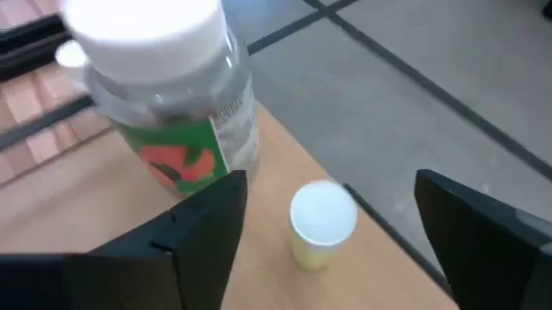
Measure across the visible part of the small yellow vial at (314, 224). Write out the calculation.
True size ≈ 2.5 cm
Edges: (290, 224), (356, 224)
Size in pixels = 356 - 290 = 66 px
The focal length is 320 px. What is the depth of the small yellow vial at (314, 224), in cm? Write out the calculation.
Depth = focal length · true size / size in pixels = 320 · 2.5 / 66 = 12.1 cm
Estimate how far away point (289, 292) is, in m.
0.16
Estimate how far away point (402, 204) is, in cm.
119.8
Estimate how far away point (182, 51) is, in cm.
10.4
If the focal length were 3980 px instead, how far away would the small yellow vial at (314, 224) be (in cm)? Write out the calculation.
Depth = focal length · true size / size in pixels = 3980 · 2.5 / 66 = 150.8 cm
